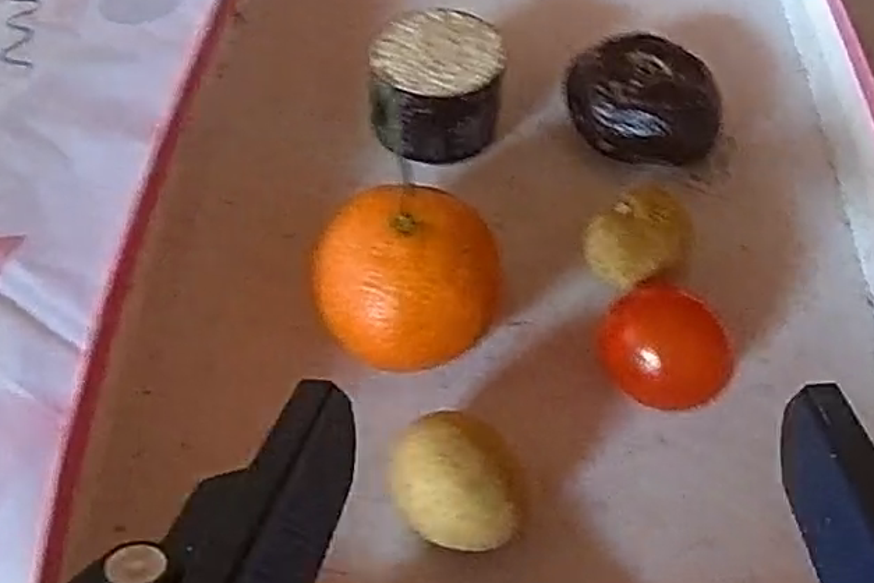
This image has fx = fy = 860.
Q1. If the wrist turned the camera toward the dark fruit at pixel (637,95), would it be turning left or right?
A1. right

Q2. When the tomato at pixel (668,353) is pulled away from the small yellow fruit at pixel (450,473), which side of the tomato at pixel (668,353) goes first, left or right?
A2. right

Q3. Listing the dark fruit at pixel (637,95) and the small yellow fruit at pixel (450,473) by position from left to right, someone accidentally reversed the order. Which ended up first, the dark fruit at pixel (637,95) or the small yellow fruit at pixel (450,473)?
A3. the dark fruit

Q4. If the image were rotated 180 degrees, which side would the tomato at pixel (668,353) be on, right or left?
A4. left

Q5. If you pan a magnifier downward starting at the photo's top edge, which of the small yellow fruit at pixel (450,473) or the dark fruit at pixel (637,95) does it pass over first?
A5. the dark fruit

